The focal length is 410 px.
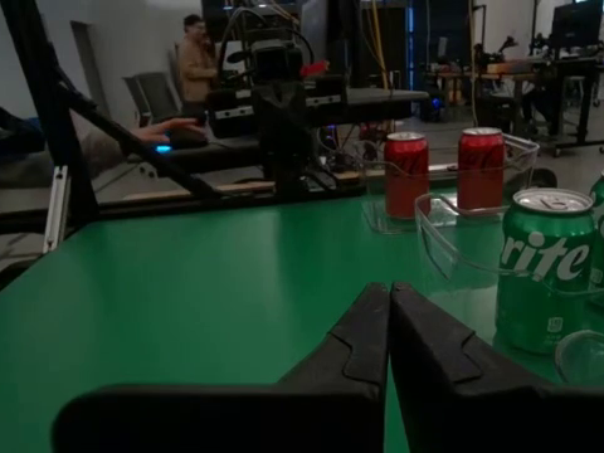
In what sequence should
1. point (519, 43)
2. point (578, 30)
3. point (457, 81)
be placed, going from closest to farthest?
point (578, 30)
point (519, 43)
point (457, 81)

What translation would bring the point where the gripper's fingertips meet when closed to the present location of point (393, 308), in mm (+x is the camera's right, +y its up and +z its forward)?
(-2, 1, -22)

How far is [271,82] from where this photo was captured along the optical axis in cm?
56.2

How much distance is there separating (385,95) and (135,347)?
0.938 m

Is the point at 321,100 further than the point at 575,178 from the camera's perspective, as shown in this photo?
No

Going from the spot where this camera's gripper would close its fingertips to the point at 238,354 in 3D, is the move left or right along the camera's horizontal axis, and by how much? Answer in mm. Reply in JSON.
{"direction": "left", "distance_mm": 77}

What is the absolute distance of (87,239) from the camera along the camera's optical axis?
0.676 meters

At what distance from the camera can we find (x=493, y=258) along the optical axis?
474 millimetres

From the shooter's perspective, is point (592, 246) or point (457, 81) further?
point (457, 81)

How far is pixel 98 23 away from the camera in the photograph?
488.7cm

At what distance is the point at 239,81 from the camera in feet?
1.865

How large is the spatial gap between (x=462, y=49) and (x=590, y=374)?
17.511 ft

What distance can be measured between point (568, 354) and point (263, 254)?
37.2 cm

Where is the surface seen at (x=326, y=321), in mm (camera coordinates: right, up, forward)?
(25, -93, 397)

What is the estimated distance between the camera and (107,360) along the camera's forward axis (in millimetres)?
383

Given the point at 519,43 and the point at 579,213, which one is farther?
the point at 519,43

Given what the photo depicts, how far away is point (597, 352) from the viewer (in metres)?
0.302

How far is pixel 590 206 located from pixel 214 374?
1.070ft

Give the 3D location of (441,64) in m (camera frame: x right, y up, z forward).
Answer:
(1.717, 1.994, 4.852)

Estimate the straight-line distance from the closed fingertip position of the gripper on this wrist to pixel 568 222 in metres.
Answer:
0.242

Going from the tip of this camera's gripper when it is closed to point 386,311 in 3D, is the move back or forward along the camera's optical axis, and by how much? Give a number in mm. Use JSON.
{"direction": "back", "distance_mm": 25}

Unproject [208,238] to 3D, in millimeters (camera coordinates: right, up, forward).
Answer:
(-139, -18, 632)

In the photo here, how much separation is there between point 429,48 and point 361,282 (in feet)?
16.987

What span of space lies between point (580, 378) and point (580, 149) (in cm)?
415.6

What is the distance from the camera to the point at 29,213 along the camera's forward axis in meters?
0.794

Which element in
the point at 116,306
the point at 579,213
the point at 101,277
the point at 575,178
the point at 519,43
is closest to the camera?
the point at 579,213

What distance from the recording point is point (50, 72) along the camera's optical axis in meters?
0.674
